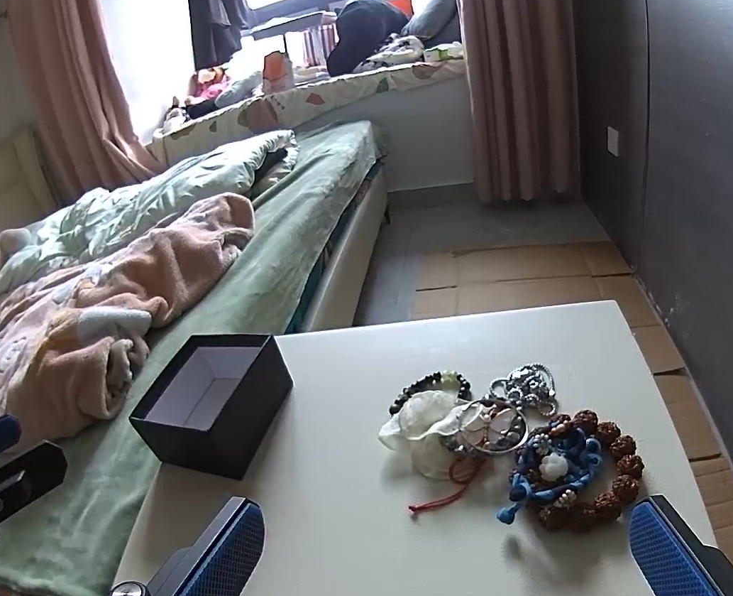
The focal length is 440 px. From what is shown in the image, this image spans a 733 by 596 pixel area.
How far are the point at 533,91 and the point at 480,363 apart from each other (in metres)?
1.45

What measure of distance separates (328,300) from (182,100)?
203.5 cm

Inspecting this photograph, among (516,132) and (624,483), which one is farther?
(516,132)

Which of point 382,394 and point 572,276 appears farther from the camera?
point 572,276

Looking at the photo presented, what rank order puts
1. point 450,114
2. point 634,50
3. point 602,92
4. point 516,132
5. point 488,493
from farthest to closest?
point 450,114
point 516,132
point 602,92
point 634,50
point 488,493

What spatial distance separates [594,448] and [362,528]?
0.549ft

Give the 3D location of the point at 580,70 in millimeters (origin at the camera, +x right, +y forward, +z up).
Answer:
(774, 1416, 941)

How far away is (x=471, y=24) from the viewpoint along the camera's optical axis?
4.342 feet

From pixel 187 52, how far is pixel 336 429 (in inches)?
109.66

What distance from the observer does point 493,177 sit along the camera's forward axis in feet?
5.36

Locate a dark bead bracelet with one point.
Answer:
[427,384]

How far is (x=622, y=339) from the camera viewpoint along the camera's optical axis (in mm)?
339

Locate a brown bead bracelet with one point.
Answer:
[609,477]

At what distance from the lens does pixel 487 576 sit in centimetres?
20.9

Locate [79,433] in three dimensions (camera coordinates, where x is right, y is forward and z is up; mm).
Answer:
(-360, 435, -141)

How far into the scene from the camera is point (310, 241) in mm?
874

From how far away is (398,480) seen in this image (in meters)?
0.29

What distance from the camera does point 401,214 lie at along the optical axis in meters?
1.88

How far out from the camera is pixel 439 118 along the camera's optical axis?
1.69m
